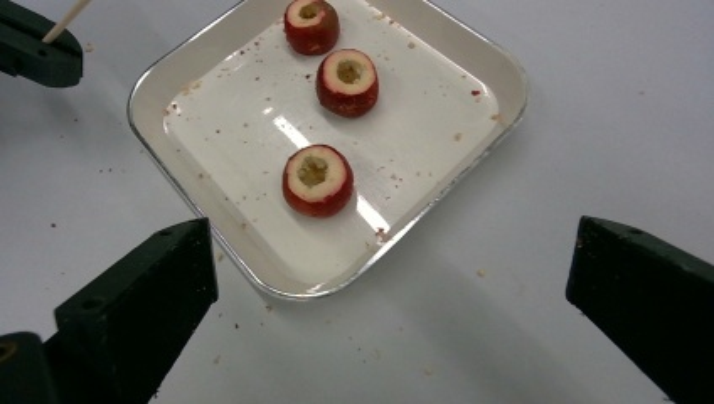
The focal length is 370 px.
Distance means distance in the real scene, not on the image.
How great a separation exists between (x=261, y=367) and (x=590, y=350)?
12.7 cm

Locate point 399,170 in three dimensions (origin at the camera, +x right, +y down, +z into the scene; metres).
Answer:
(0.020, -0.015, 0.168)

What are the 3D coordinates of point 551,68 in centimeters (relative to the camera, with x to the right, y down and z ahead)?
(10.0, -6.9, 18.5)

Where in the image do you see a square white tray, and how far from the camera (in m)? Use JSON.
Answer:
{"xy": [472, 143], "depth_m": 0.170}

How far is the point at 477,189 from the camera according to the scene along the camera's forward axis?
0.542 feet

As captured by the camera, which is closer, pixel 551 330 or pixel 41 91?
pixel 551 330

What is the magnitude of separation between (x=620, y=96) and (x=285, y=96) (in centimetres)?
16.5

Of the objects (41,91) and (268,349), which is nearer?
(268,349)

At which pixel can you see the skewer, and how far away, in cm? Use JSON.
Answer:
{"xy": [68, 19], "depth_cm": 15.9}

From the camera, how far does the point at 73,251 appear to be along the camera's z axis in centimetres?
17.1

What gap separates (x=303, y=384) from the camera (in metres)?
0.142

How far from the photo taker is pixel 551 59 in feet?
0.613

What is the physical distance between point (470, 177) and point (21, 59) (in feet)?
0.644

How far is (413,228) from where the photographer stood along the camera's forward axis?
16.2cm

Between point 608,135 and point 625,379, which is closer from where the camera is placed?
point 625,379

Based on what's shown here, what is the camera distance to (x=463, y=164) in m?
0.161

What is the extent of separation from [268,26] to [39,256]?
16.6cm

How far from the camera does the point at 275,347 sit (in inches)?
5.83

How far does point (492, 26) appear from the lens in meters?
0.198
